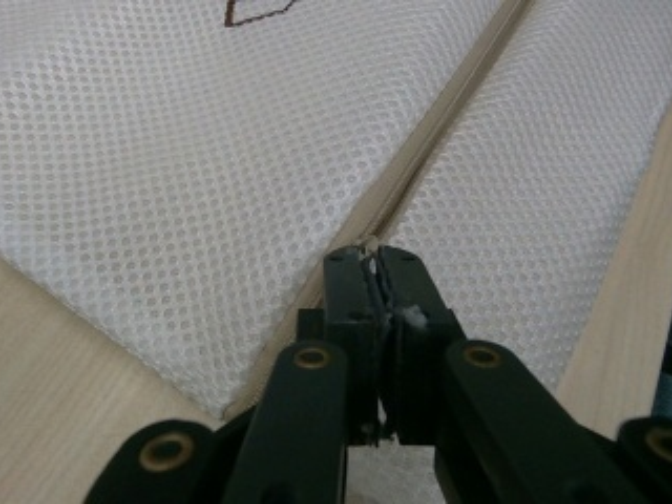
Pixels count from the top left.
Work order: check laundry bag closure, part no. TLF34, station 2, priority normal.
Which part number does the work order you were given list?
TLF34
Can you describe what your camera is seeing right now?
A black gripper with its jaws closed is at the zipper of a white mesh item lying on a light wood-look surface.
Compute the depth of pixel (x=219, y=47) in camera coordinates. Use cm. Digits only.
17.8
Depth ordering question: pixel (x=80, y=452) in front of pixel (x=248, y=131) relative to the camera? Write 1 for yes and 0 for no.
1
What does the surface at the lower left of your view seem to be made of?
Light wood or wood-look laminate
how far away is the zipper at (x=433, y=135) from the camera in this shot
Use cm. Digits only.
16.8
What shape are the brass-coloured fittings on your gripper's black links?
Round, like rings
